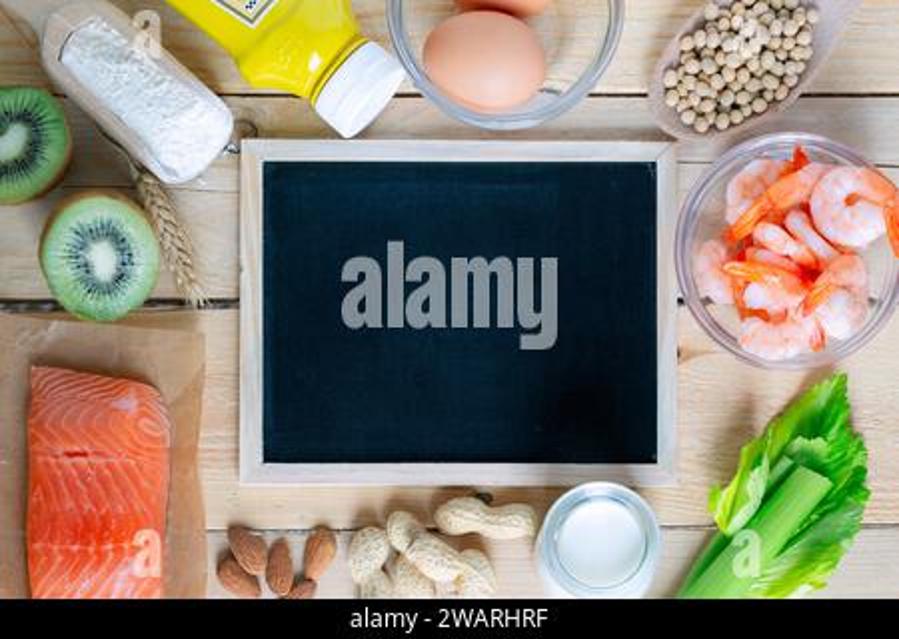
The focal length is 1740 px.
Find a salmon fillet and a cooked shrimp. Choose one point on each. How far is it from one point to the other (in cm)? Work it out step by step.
Salmon fillet: at (96, 486), depth ≈ 75.8 cm
Cooked shrimp: at (780, 198), depth ≈ 73.4 cm
Gap in the image plane ≈ 31.8 cm
Depth gap = 75.8 − 73.4 = 2.4 cm
Straight-line distance = √(gap in the image plane² + depth gap²) = √(31.8² + 2.4²) = 31.9 cm
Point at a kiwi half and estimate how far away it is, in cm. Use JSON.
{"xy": [100, 256], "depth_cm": 74.6}
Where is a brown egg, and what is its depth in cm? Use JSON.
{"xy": [486, 60], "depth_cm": 71.1}
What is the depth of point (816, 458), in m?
0.76
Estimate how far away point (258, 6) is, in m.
0.73
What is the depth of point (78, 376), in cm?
76.4
